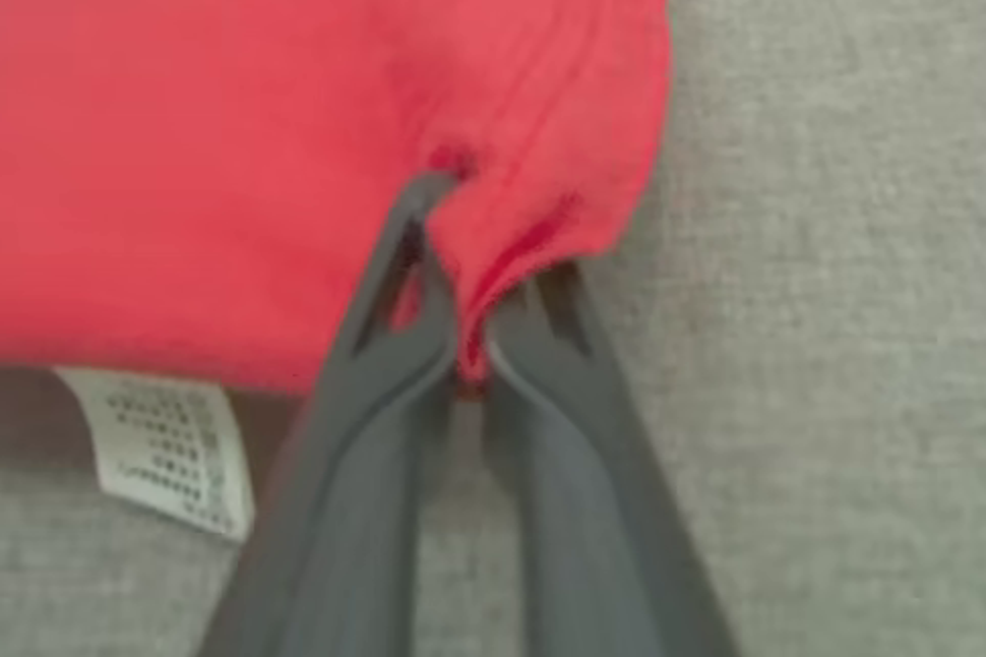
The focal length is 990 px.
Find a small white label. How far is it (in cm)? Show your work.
Position in the image: (169, 450)
Endpoints: (146, 506), (165, 380)
Size in pixels = sqrt((165 - 146)^2 + (506 - 380)^2) = 127 px
Physical size: about 1.7 cm
Depth = focal length * physical size / size in pixels = 990 * 1.7 / 127 = 13.3 cm
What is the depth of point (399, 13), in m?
0.175
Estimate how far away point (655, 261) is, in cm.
14.7
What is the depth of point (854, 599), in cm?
11.2
